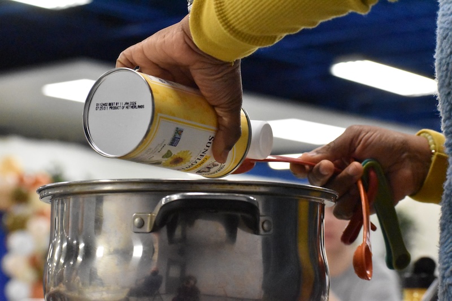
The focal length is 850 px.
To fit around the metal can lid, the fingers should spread 7.6 centimeters.
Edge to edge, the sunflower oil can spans 7.2 centimeters.
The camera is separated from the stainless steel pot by 64.8 centimeters.
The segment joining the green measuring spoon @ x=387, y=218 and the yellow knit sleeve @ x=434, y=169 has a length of 14.1 centimeters.
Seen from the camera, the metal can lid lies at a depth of 71.9 centimeters.
